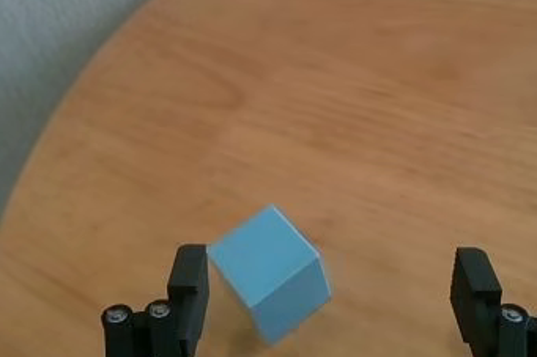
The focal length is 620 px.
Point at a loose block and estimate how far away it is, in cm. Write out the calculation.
Location: (270, 271)
Opposite edges: (242, 224), (306, 317)
Size in the image = √((306 − 242)² + (317 − 224)²) = 113 px
Actual size ≈ 4.1 cm
Distance = focal length × actual size ÷ size in the image = 620 × 4.1 ÷ 113 = 22.5 cm
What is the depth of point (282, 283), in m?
0.206
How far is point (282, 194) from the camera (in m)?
0.270
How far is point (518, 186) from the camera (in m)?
0.250
